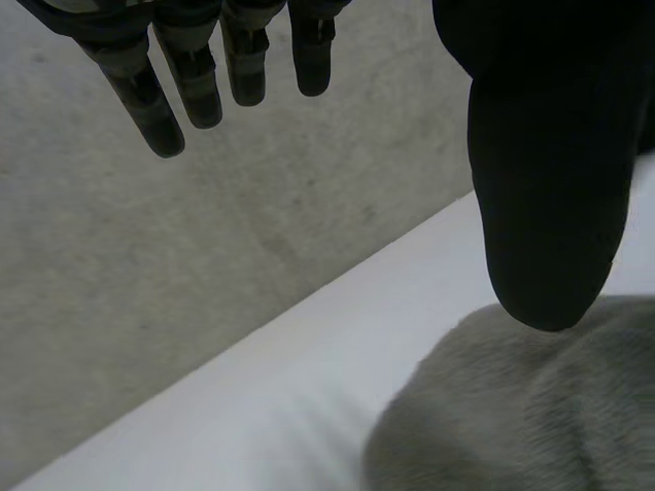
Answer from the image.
1. Which is further off, the spot at pixel (x=380, y=315) or the spot at pixel (x=228, y=190)? Reply in plain English.
Of the spot at pixel (x=380, y=315) and the spot at pixel (x=228, y=190), the one farther from the camera is the spot at pixel (x=228, y=190).
2. From where the camera is, is the spot at pixel (x=272, y=277) the more distant one compared to the spot at pixel (x=308, y=464)? Reply YES or NO.
YES
3. Please verify whether the lens is less than 100 centimetres from the spot at pixel (x=108, y=339). Reply YES or NO.
YES
4. Less than 40 centimetres between the lens and the spot at pixel (x=187, y=220)? Reply YES or NO.
NO
5. Depth to the spot at pixel (x=186, y=147), please. [cm] Reply in plain English.
The photo places the spot at pixel (x=186, y=147) at a depth of 61.6 centimetres.
